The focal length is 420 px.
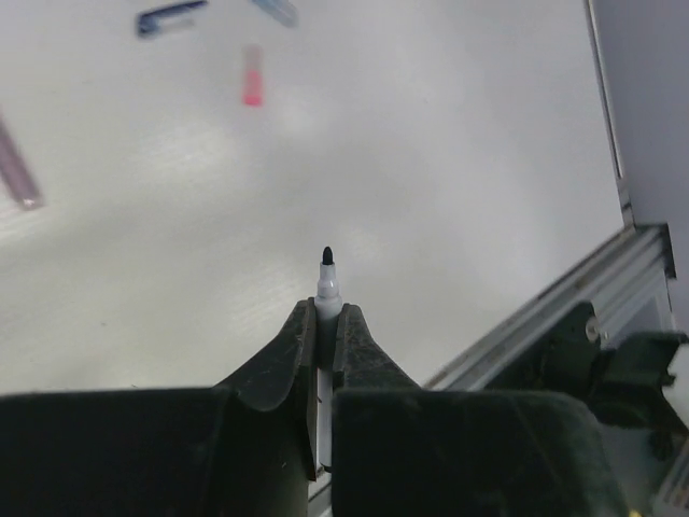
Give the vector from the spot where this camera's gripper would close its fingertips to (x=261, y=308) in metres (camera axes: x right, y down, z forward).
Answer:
(-0.057, 0.016, 0.158)

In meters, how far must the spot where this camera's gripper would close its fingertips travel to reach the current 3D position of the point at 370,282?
0.21

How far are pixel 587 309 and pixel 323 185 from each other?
15.29 inches

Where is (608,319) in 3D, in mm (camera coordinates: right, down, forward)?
(346, 73, 553)

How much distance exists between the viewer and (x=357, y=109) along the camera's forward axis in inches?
13.41

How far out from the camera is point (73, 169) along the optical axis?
0.24 m

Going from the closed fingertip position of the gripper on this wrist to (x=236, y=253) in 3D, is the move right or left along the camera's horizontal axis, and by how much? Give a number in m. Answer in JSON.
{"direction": "left", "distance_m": 0.072}

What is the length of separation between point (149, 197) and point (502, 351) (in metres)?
0.37

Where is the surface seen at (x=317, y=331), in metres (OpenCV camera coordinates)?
(-0.009, 0.019, 0.122)

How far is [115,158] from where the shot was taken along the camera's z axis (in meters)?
0.25

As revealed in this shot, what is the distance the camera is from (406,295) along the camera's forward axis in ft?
1.24

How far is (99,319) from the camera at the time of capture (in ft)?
0.83

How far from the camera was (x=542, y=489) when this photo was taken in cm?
2.9

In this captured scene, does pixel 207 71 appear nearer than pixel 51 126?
No

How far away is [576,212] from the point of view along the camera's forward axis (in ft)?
1.67

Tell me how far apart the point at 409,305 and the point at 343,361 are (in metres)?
0.29

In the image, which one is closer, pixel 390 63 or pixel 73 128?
pixel 73 128

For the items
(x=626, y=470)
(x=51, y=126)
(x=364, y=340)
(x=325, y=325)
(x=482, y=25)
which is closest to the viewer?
(x=364, y=340)

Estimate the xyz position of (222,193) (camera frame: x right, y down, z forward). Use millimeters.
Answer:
(-86, -49, 288)

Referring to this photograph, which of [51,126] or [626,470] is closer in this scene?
[51,126]

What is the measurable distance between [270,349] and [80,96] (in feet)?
0.76

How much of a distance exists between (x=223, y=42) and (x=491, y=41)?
27.3cm

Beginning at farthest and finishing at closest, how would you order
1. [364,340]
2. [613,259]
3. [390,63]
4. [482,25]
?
[613,259] → [482,25] → [390,63] → [364,340]

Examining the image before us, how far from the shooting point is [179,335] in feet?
0.92

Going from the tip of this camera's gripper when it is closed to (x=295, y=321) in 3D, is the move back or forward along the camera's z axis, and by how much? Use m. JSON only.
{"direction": "back", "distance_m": 0.028}

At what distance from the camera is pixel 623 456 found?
0.59 m

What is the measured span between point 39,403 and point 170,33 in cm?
29.4
